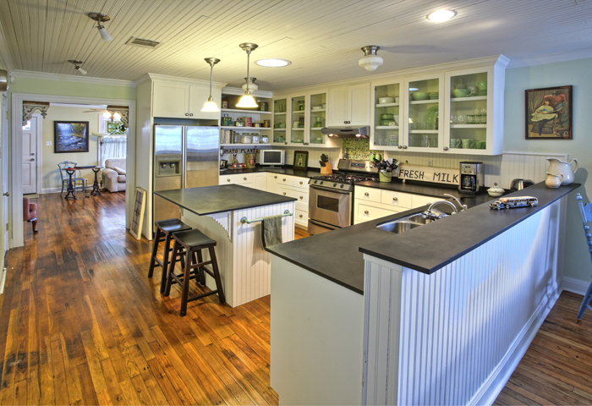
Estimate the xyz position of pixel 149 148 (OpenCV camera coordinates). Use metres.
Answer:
(-2.01, -0.75, 4.82)

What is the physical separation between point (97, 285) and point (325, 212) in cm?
284

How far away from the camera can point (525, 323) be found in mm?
2496

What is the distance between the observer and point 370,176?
5.06m

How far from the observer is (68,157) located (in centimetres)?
938

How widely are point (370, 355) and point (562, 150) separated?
10.6ft

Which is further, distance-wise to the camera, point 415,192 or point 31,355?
point 415,192

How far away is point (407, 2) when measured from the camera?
2.11 metres

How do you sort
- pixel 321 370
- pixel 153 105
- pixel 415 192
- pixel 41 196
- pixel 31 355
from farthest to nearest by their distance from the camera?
1. pixel 41 196
2. pixel 153 105
3. pixel 415 192
4. pixel 31 355
5. pixel 321 370

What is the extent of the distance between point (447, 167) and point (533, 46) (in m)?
1.53

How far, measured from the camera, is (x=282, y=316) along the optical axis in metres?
1.82

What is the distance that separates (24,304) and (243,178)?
3354 mm

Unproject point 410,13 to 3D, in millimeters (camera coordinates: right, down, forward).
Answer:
(740, -1226, 2277)

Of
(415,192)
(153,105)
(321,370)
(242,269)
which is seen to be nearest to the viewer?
(321,370)

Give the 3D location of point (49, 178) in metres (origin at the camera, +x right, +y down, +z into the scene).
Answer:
(-6.36, -0.62, 9.10)

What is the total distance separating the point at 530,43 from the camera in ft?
9.77

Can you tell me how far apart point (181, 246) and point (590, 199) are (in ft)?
12.5

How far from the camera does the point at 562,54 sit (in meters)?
3.25

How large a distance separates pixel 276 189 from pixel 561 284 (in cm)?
395

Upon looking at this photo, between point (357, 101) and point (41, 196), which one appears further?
point (41, 196)

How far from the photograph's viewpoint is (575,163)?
329 centimetres

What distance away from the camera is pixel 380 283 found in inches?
47.9
